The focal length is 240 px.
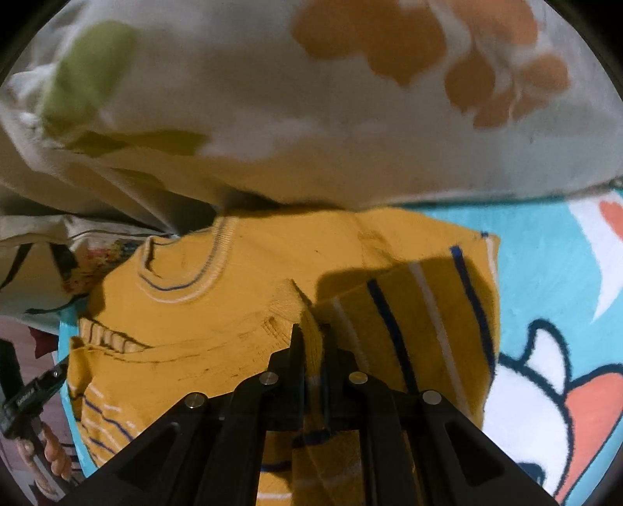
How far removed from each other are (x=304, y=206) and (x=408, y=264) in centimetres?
6.8

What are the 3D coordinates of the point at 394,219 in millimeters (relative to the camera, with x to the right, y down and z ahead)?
(46, -26, 122)

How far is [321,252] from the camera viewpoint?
0.130 metres

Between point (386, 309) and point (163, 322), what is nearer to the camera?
point (386, 309)

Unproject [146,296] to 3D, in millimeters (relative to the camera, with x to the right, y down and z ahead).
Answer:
(-147, 27, 181)

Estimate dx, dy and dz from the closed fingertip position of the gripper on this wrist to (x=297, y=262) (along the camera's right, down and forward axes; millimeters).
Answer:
(-8, -39, 5)

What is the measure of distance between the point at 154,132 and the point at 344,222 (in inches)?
4.07

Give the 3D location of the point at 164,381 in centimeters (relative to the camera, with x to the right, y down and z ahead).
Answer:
(-10.2, 8.0, 13.2)

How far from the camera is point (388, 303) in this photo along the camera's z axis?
0.347 ft

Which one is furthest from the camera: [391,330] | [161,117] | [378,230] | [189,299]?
[189,299]

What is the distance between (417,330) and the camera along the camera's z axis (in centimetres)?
9.8

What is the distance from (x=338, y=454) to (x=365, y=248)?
0.342ft

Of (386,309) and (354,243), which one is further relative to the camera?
(354,243)

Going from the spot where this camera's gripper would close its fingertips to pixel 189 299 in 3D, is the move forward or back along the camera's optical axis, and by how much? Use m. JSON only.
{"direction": "forward", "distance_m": 0.027}

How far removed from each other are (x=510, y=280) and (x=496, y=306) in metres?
0.026

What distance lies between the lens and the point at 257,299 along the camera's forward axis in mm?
136

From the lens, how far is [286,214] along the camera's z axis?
0.467ft

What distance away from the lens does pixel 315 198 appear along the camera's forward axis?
0.429 ft

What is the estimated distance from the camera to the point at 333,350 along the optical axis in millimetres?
93

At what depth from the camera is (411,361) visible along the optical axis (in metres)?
0.093

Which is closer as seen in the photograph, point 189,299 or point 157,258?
point 189,299

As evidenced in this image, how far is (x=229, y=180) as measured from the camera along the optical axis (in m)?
0.113

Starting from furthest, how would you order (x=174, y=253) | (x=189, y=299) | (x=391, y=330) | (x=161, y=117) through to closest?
(x=174, y=253) → (x=189, y=299) → (x=391, y=330) → (x=161, y=117)

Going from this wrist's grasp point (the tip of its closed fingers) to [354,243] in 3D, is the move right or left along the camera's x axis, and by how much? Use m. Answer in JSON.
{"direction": "right", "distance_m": 0.023}

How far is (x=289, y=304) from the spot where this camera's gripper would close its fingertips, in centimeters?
2.1

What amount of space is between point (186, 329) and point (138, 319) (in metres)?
0.077

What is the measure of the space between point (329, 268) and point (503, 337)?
0.368 feet
